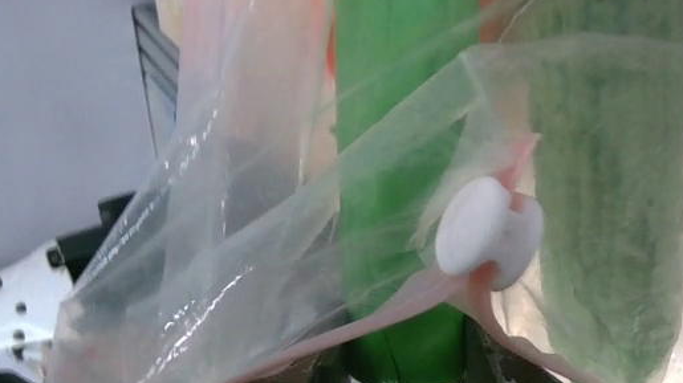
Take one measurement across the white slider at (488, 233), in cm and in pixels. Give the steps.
Physical size ≈ 1.7 cm
Endpoints: (470, 271), (510, 192)
Size in pixels = √((510 − 470)² + (271 − 192)²) = 89 px
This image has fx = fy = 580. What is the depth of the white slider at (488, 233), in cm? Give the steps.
Distance from the camera = focal length × physical size / size in pixels = 580 × 1.7 / 89 = 11.1 cm
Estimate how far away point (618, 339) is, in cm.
22.3
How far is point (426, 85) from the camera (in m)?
0.118
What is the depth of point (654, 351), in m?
0.226
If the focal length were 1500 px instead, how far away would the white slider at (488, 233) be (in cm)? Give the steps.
Distance from the camera = focal length × physical size / size in pixels = 1500 × 1.7 / 89 = 28.7 cm
